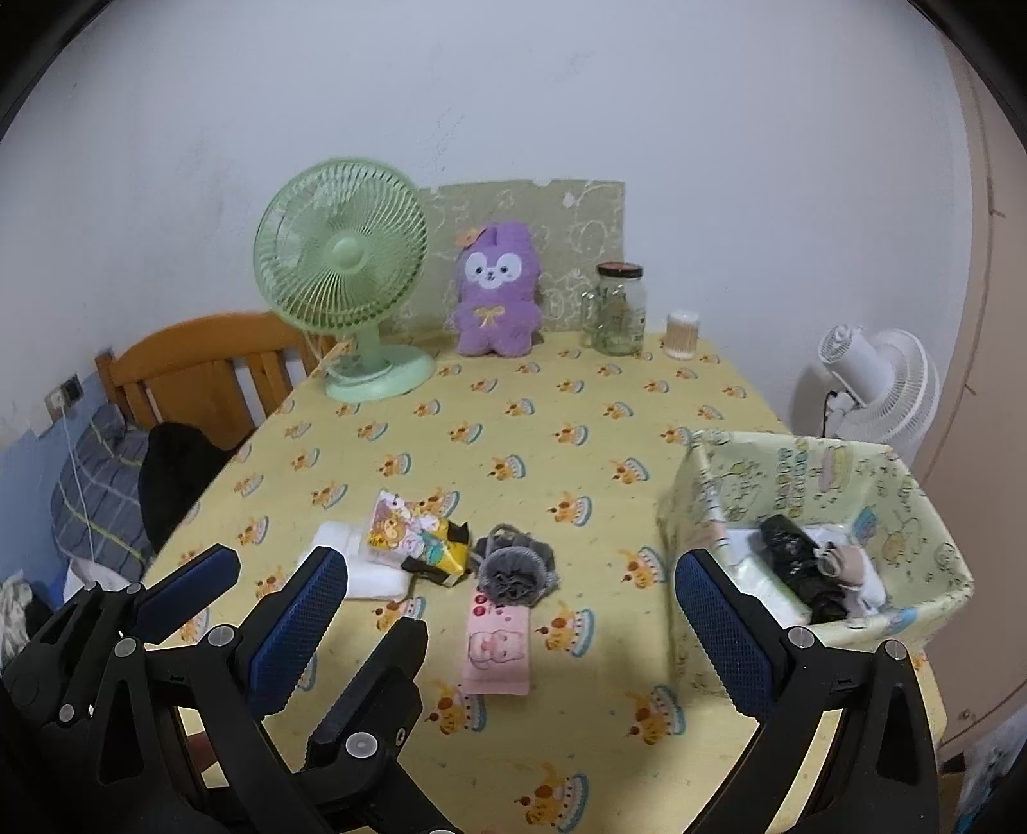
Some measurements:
### Which side of the frame, left or right, would you cut away to lose the purple plush while keeping the green desk fan?
1: left 2: right
2

### Which sideways nudge to the purple plush is the risky one with the green desk fan nearby, left or right from the camera's view?
1: left 2: right
1

### With equal real widths, which would appear wider in the image: the purple plush or the green desk fan?
1: the green desk fan 2: the purple plush
1

### If a flash went off at the camera, which object would its light reach first, the purple plush or the green desk fan?
1: the green desk fan 2: the purple plush
1

